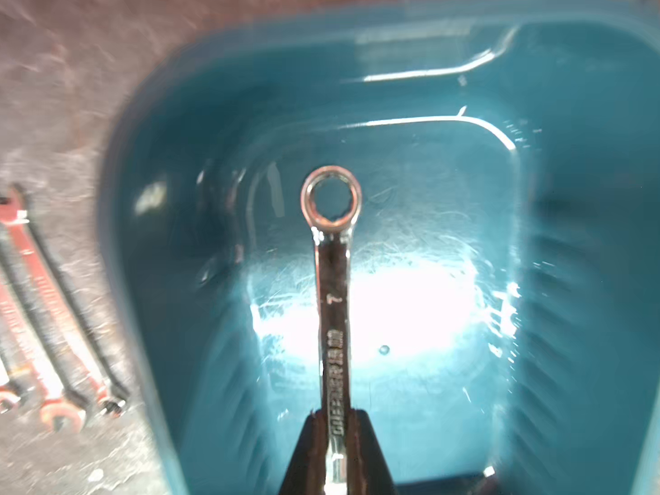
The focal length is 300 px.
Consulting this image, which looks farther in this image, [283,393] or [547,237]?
[283,393]

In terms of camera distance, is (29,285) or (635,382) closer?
(635,382)

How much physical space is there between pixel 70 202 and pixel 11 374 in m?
0.102

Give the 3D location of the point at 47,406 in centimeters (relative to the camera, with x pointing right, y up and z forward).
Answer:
(-15.8, -8.3, 17.2)

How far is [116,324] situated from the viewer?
159 mm

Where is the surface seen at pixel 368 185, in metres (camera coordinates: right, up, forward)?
(0.018, 0.026, 0.139)

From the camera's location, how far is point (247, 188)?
136 mm

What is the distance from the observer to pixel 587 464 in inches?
5.12

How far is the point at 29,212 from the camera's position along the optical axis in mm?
143

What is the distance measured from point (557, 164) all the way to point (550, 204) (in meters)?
0.017

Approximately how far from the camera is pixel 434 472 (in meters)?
0.186

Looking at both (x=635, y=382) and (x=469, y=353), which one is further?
(x=469, y=353)

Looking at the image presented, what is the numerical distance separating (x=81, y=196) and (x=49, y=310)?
6.1 centimetres

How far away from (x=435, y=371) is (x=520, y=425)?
0.193 feet

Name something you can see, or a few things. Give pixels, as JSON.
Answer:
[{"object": "wrench", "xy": [333, 291]}]

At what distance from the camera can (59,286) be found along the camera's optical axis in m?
0.153

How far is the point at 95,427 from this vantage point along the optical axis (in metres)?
0.177

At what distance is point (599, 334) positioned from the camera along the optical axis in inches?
4.59
